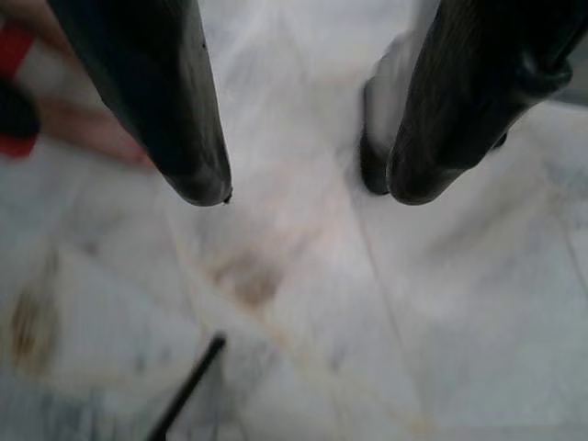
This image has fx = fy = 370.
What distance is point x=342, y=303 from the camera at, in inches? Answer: About 24.9 inches
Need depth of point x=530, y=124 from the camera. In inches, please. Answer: About 23.9 inches
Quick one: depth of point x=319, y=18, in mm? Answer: About 625 millimetres
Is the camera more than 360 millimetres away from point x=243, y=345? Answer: Yes
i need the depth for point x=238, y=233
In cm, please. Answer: About 64.1 centimetres
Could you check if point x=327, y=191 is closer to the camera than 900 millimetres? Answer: Yes
